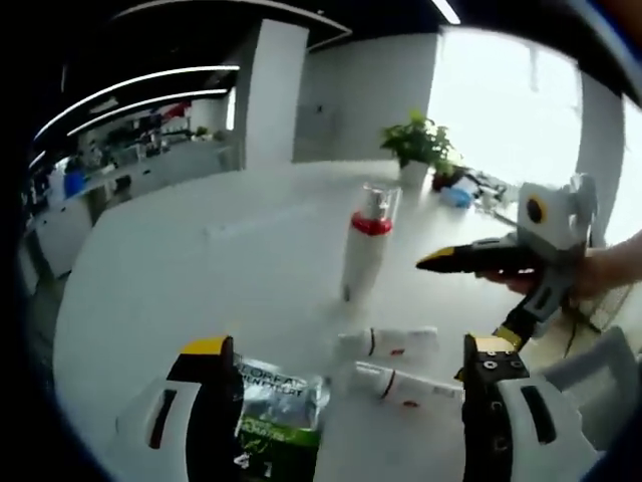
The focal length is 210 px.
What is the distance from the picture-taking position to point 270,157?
250.7 centimetres

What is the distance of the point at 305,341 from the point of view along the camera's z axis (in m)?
0.224

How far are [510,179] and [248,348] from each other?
235.7 centimetres

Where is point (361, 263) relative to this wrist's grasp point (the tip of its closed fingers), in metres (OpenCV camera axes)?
(0.023, -0.033, 0.103)

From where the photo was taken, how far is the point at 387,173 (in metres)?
1.124

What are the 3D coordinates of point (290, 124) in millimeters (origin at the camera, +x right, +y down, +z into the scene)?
(-698, -1644, 2447)

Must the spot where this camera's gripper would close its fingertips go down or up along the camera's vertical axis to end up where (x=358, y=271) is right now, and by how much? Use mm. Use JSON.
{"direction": "up", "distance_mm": 24}

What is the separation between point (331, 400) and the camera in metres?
0.167

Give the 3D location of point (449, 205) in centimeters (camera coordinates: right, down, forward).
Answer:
(43.3, -16.9, 77.2)

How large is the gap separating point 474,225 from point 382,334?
599mm

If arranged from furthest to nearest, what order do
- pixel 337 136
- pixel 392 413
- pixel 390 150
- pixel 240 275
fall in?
1. pixel 337 136
2. pixel 390 150
3. pixel 240 275
4. pixel 392 413

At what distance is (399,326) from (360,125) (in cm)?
278.2

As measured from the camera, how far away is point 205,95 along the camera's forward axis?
3.229m

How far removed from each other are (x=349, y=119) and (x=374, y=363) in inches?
116.32

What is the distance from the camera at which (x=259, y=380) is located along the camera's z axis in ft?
0.557

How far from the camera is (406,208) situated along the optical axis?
0.647 metres

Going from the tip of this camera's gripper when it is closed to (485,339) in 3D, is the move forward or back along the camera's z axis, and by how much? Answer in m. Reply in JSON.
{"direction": "back", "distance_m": 0.039}

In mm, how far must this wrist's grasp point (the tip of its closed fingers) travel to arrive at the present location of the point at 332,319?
139

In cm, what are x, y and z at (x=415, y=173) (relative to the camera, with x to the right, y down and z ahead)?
(32.1, -32.4, 85.7)

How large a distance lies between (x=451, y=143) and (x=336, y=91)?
242.2 centimetres

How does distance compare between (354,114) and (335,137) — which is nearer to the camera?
(354,114)

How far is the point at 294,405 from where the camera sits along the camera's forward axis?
0.509 ft

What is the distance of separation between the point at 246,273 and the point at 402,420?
0.291m

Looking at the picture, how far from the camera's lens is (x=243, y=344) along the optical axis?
0.669 ft

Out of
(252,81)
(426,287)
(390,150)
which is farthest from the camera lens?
(252,81)

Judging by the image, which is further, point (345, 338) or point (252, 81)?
point (252, 81)

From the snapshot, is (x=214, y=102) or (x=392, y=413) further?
(x=214, y=102)
